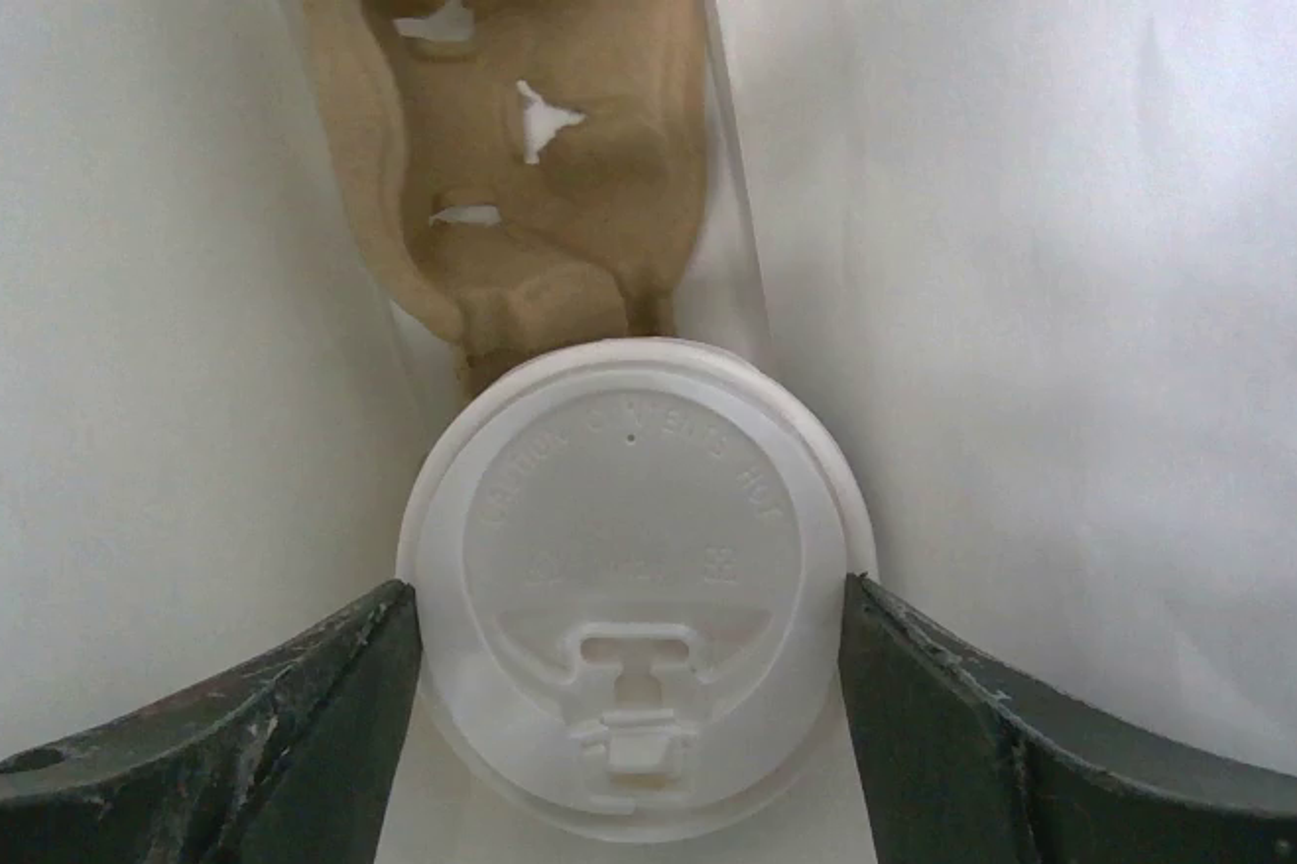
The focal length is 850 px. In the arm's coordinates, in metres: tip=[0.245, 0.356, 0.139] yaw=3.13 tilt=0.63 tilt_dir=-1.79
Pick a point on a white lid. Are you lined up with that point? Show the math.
White lid: at (634, 530)
Going straight down, the gripper lands at: (627, 595)
Error right in the image ≈ 0.001 m
Error up in the image ≈ 0.014 m
Image right, in the arm's axes = (cos(yaw), sin(yaw)) = (cos(3.13), sin(3.13)) = (-1.000, 0.012)
Image up, in the arm's axes = (-sin(yaw), cos(yaw)) = (-0.012, -1.000)
Move = error right · image right + error up · image up = 0.001 · (-1.000, 0.012) + 0.014 · (-0.012, -1.000) = (-0.001, -0.014) m
New position = tip + move = (0.245, 0.356) + (-0.001, -0.014) = (0.244, 0.342) m
Length of the move = √((-0.001)² + (-0.014)²) = 0.014 m
Lined up (within 0.02 m)? 0.014 < 0.02, so yes
